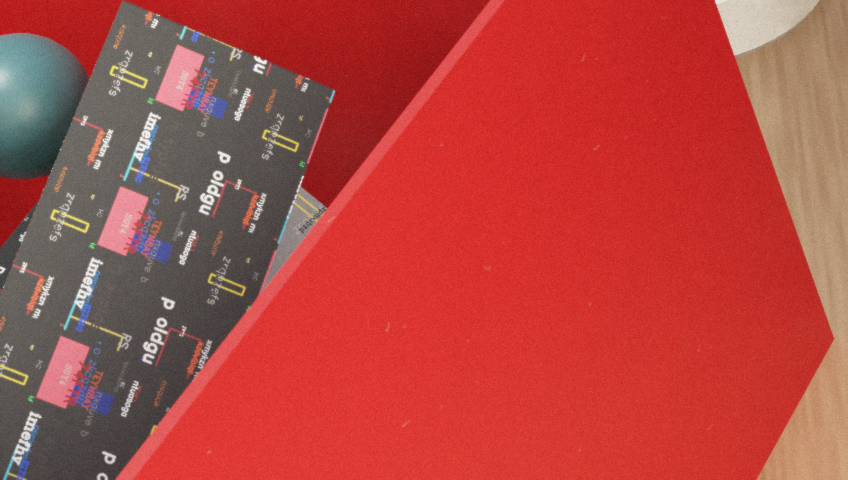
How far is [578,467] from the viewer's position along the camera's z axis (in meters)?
0.691

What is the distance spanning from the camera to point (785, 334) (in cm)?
79.3

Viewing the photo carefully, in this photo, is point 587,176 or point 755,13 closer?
point 587,176

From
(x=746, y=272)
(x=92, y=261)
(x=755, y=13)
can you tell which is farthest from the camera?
(x=755, y=13)

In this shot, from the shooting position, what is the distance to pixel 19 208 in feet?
3.380

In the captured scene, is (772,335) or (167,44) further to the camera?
(772,335)

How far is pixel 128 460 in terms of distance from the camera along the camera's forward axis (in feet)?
2.194

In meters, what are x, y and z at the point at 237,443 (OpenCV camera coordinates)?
(-0.046, 0.050, 0.565)

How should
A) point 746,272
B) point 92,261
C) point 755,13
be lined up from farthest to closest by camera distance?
point 755,13, point 746,272, point 92,261

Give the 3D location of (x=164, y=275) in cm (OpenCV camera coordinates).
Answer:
(-7.8, 1.1, 68.9)

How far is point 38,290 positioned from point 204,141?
71 millimetres

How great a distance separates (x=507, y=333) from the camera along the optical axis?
2.154ft

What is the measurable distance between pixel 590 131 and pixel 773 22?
12.35 inches

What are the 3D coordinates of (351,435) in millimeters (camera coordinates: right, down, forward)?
(-19, 51, 601)

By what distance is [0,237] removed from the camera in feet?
3.378

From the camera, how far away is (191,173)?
70.1cm

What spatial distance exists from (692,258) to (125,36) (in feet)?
0.636

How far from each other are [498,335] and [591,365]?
51mm

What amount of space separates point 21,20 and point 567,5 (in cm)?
33.2

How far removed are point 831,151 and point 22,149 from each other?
1.051 ft

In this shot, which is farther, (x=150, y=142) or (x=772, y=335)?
(x=772, y=335)

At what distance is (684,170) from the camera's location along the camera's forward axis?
28.80 inches

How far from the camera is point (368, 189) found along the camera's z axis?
1.972 feet
